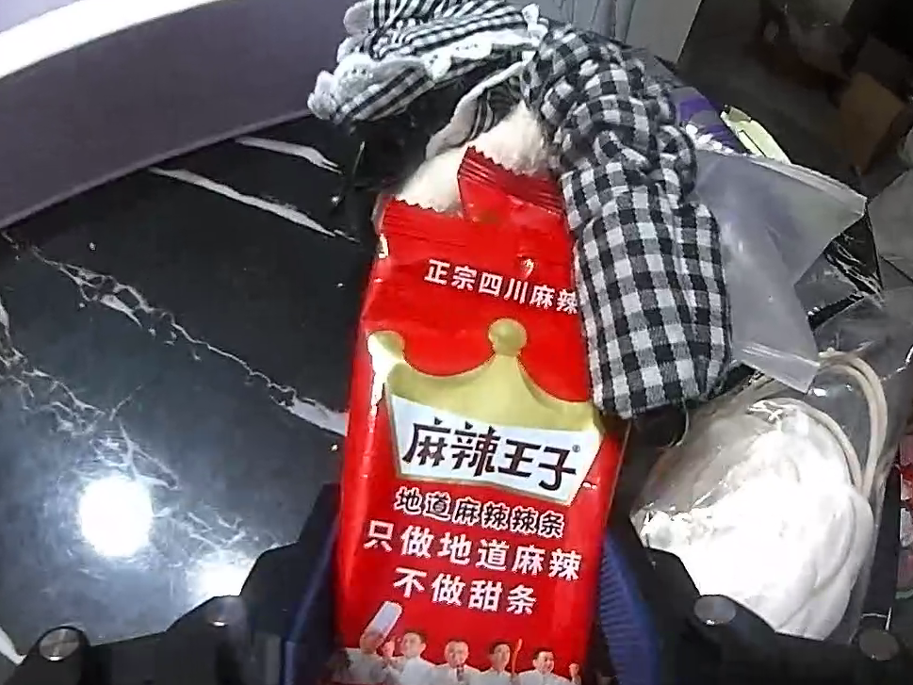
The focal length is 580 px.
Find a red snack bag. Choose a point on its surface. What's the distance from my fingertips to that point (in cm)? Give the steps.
Where the fingertips would meet: pixel (461, 499), depth: about 13.1 cm
Red snack bag: pixel (478, 479), depth: about 10.1 cm
Ahead = object depth - fingertip depth = 10.1 - 13.1 = -3.0 cm
Right of the fingertips: about 0.3 cm
Down from the fingertips: about -1.2 cm
Total distance = sqrt(ahead^2 + right^2 + down^2) = sqrt((-3.0)^2 + 0.3^2 + (-1.2)^2) = 3.2 cm
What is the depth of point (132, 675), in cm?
6.4
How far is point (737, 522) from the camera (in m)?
0.12
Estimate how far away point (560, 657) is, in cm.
9.4
